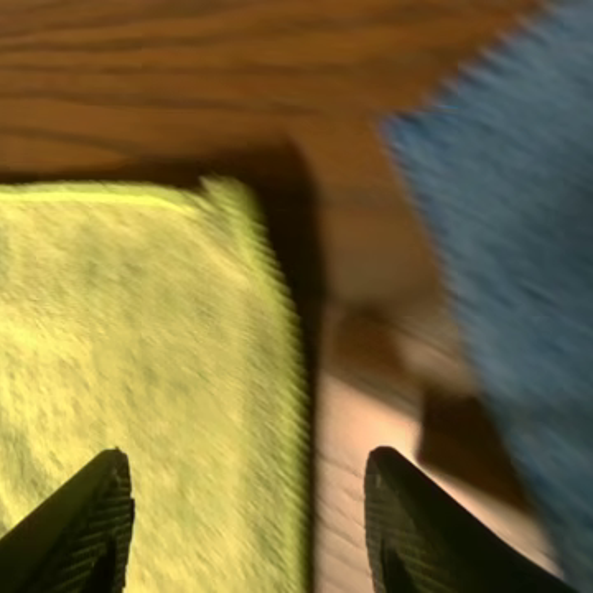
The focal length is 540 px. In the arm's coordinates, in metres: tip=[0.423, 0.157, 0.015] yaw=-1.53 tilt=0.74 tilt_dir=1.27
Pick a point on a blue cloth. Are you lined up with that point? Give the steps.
Blue cloth: pixel (585, 158)
Going straight down, the gripper lands at: (322, 439)
Error right in the image: about 0.043 m
Error up in the image: about 0.057 m
Image right, in the arm's axes = (cos(yaw), sin(yaw)) = (cos(-1.53), sin(-1.53)) = (0.041, -0.999)
Image up, in the arm's axes = (-sin(yaw), cos(yaw)) = (0.999, 0.041)
Move = error right * image right + error up * image up = 0.043 * (0.041, -0.999) + 0.057 * (0.999, 0.041) = (0.059, -0.041) m
Goal = tip + move = (0.423, 0.157) + (0.059, -0.041) = (0.482, 0.116) m
Length of the move = sqrt(0.059^2 + (-0.041)^2) = 0.072 m
Lined up (within 0.02 m)? 0.072 >= 0.02, so no
